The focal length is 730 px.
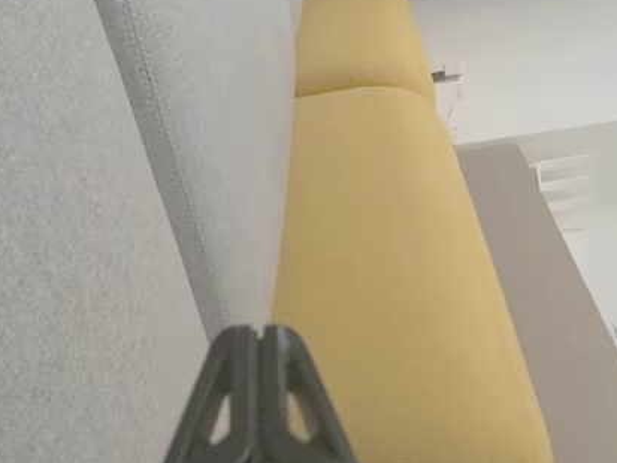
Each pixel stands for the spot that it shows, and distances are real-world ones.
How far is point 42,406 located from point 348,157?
47.51 inches

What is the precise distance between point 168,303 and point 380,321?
0.61 meters

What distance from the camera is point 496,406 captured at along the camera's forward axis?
0.87 m

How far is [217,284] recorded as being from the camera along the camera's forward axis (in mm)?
740

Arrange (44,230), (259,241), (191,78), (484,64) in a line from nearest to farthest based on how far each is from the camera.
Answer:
(44,230) → (191,78) → (259,241) → (484,64)

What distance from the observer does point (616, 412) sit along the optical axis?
1.21 metres

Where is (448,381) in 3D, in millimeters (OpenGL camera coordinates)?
(171, -184, -896)

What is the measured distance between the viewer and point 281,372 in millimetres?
92

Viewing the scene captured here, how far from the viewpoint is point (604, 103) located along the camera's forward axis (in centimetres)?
217.5

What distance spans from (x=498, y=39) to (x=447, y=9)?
41.7cm

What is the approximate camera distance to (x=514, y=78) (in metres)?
2.41

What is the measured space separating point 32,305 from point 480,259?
987 mm

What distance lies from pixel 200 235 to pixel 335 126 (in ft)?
2.91

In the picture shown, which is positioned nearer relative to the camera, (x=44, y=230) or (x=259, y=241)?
(x=44, y=230)

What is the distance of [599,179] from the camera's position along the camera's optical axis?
2.19m

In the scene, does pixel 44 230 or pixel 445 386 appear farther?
pixel 445 386

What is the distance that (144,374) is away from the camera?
34.9cm

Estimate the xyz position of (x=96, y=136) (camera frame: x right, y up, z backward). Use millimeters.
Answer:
(-102, 46, -349)

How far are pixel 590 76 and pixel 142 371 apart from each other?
89.42 inches

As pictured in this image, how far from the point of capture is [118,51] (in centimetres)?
60.0

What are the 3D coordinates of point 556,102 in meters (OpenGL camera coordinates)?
(0.722, 0.376, -2.224)

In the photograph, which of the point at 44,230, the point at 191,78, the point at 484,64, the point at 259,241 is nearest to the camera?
the point at 44,230
